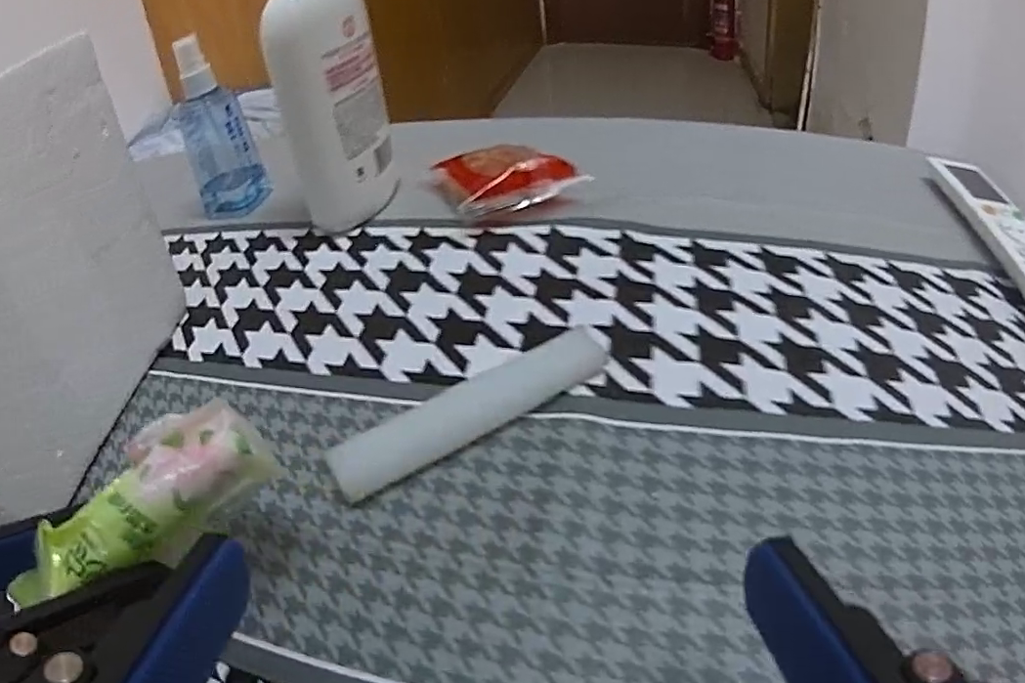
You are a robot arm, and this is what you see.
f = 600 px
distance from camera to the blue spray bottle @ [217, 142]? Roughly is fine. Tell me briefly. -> The blue spray bottle @ [217, 142] is at a depth of 341mm.
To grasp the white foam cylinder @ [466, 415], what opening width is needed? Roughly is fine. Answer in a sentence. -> A gripper closing on the white foam cylinder @ [466, 415] needs an opening of about 21mm.
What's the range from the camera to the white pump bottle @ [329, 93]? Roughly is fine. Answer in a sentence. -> The distance between the camera and the white pump bottle @ [329, 93] comes out to 276mm.
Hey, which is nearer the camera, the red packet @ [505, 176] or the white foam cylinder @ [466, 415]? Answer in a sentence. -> Between the red packet @ [505, 176] and the white foam cylinder @ [466, 415], the one more in the foreground is the white foam cylinder.
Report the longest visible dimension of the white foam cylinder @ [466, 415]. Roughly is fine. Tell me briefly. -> Lengthwise, the white foam cylinder @ [466, 415] comes in at around 108mm.
